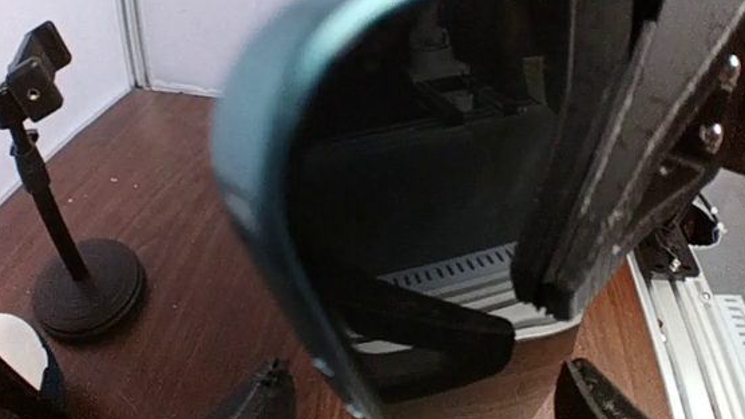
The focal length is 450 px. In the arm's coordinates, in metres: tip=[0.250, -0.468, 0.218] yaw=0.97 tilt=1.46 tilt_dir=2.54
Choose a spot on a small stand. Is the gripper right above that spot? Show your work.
Small stand: at (90, 288)
Spot straight below the gripper: below the picture
Error right in the picture ~ -0.264 m
Error up in the picture ~ 0.136 m
Picture right, in the arm's axes = (cos(yaw), sin(yaw)) = (cos(0.97), sin(0.97)) = (0.565, 0.825)
Picture up, in the arm's axes = (-sin(yaw), cos(yaw)) = (-0.825, 0.565)
Move = error right * picture right + error up * picture up = -0.264 * (0.565, 0.825) + 0.136 * (-0.825, 0.565) = (-0.261, -0.141) m
Target = tip + move = (0.250, -0.468) + (-0.261, -0.141) = (-0.011, -0.609) m
Length of the move = sqrt((-0.261)**2 + (-0.141)**2) = 0.297 m
Lined up (within 0.02 m)? 0.297 >= 0.02, so no
